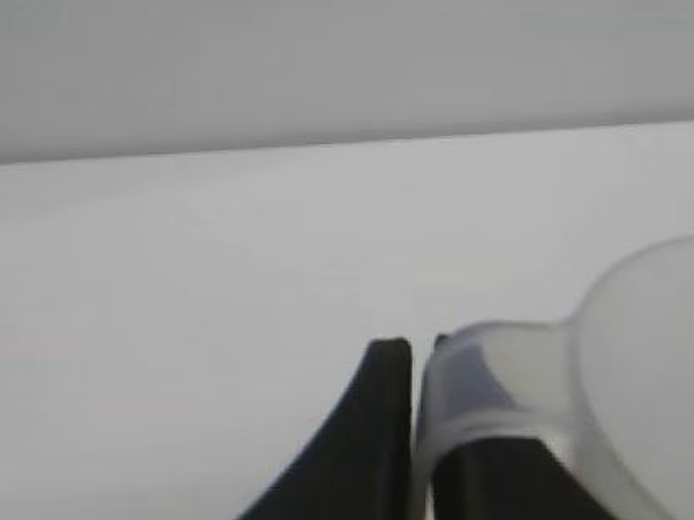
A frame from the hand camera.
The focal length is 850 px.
> What's the camera depth reading for the point at (x=462, y=275)? A rough figure will do. Tell me briefly.
Somewhere near 36 centimetres.
> What's the camera depth reading for the point at (x=391, y=302)? A rough figure will do. Tell me briefly.
Somewhere near 35 centimetres.
> What's the camera depth reading for the point at (x=234, y=30)? A rough figure will do. Tell me briefly.
Somewhere near 41 centimetres.
> What's the camera depth reading for the point at (x=539, y=139)? A rough figure will do. Tell me briefly.
Somewhere near 44 centimetres.
> What's the camera depth reading for the point at (x=328, y=181)? A rough figure will do. Tell me briefly.
Somewhere near 43 centimetres.
> What's the camera depth reading for the point at (x=323, y=24)? A rough figure will do. Tell me briefly.
Somewhere near 41 centimetres.
